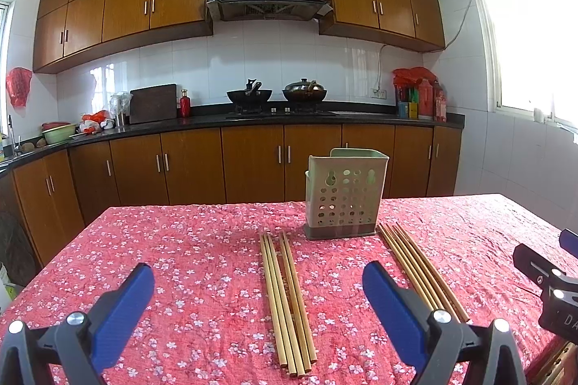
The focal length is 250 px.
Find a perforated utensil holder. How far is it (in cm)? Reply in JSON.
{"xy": [345, 181], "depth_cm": 37.3}
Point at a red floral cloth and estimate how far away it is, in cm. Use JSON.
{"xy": [198, 379], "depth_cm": 17.6}
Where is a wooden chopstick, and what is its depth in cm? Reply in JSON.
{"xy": [282, 243], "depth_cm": 39.7}
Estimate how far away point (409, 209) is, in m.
0.501
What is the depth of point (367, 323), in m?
0.231
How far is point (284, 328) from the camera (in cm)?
23.4
